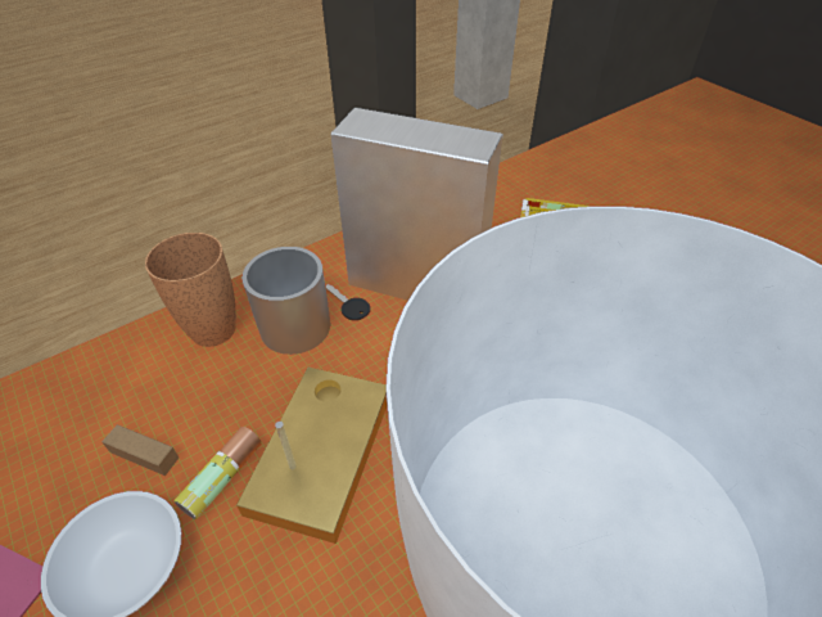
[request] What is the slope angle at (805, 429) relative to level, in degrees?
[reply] approximately 87 deg
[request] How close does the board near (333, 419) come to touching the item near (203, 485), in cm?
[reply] approximately 0.9 centimetres
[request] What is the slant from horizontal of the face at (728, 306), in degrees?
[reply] approximately 89 deg
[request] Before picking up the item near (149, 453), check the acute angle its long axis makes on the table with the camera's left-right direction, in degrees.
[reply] approximately 22 deg
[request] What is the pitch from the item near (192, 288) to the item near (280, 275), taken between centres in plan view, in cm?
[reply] approximately 7.7 centimetres
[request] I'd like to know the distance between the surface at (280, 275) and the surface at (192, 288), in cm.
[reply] approximately 9.1 centimetres
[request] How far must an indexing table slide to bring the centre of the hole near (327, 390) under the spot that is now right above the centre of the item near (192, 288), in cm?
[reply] approximately 14.5 centimetres
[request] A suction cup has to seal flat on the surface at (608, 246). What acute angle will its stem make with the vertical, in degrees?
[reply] approximately 89 deg
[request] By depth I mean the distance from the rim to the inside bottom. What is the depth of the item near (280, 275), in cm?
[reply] approximately 6.4 centimetres
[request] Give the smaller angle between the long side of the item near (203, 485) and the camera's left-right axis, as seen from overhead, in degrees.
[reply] approximately 60 deg
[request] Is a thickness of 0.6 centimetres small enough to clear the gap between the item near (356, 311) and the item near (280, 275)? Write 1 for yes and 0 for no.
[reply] 1
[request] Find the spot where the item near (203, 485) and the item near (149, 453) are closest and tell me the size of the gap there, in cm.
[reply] approximately 2.8 centimetres
